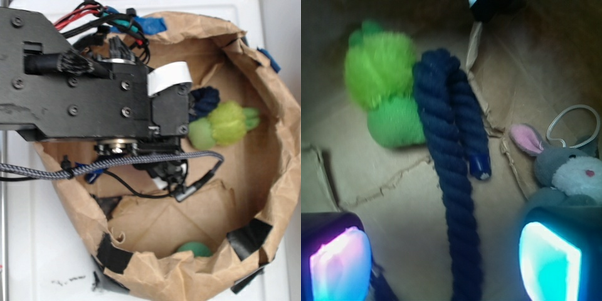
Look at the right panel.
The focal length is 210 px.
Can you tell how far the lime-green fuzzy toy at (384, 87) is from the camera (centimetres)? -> 10.1
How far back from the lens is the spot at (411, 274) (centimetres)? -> 12.0
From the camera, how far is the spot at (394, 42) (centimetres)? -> 10.0
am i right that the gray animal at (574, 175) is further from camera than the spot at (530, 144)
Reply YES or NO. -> NO
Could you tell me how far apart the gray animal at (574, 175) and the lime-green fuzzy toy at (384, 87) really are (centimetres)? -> 10.1
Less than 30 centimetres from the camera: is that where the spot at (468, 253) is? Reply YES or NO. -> YES
